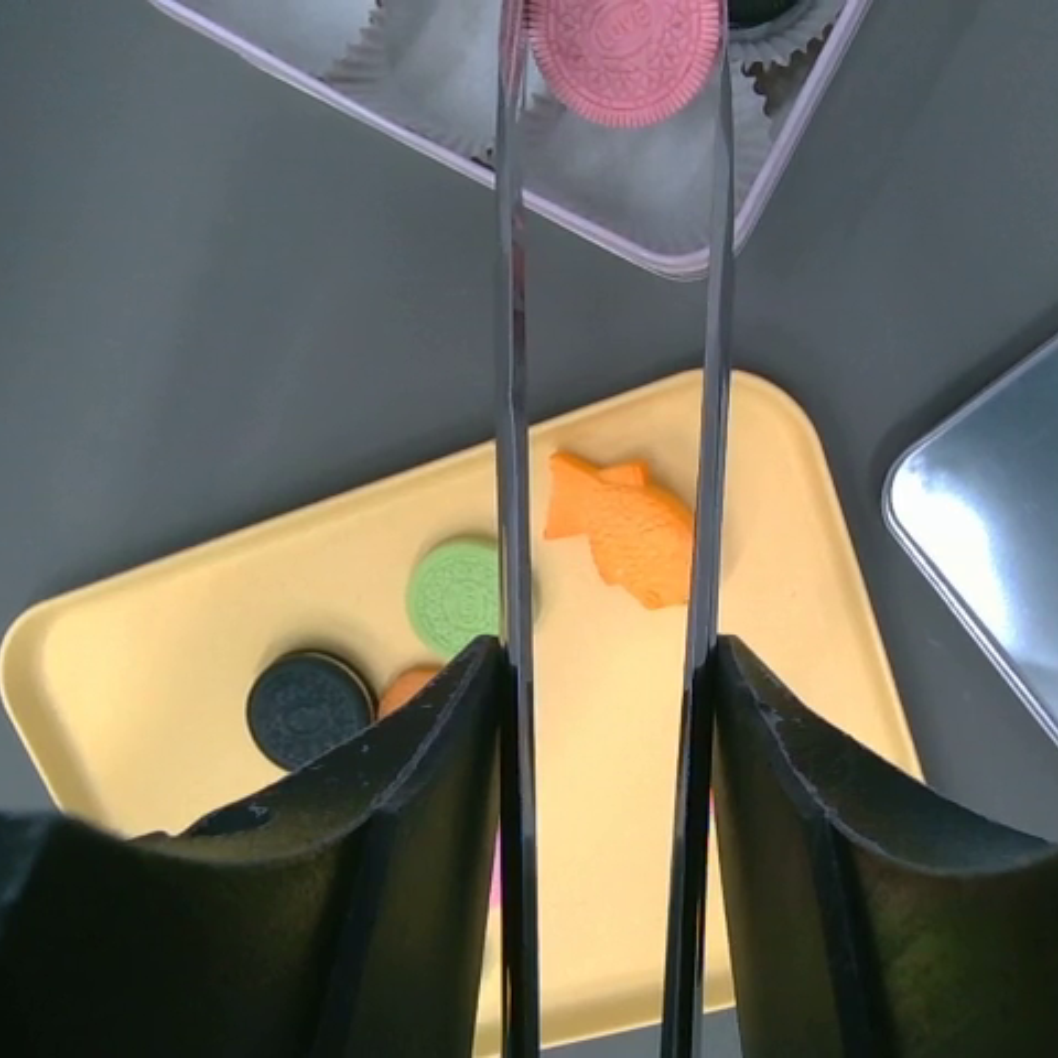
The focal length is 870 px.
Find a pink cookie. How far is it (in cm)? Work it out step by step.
Location: (627, 49)
Opposite edges: (538, 63), (713, 63)
Size in the image = 713 − 538 = 175 px
Real size ≈ 3.1 cm
Depth = focal length × real size ÷ size in the image = 870 × 3.1 ÷ 175 = 15.4 cm
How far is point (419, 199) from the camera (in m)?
0.27
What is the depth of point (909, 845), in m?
0.07
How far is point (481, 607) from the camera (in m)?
0.29
